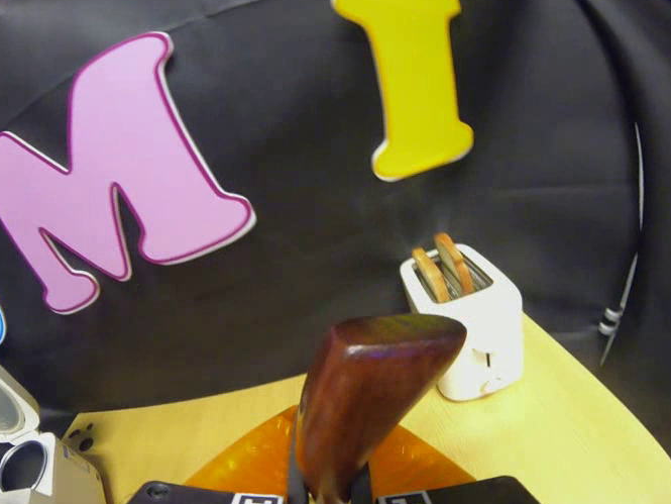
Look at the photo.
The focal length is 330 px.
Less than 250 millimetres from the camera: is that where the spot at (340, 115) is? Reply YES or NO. NO
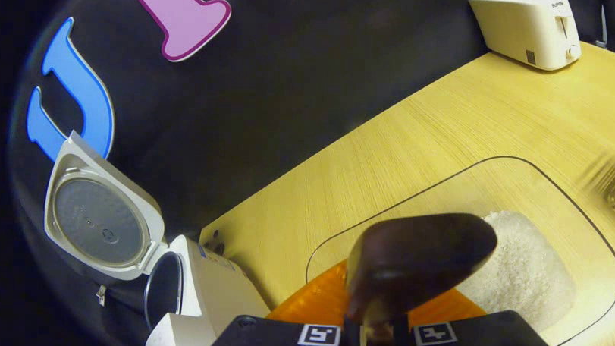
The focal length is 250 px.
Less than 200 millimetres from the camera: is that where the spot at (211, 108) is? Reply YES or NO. NO
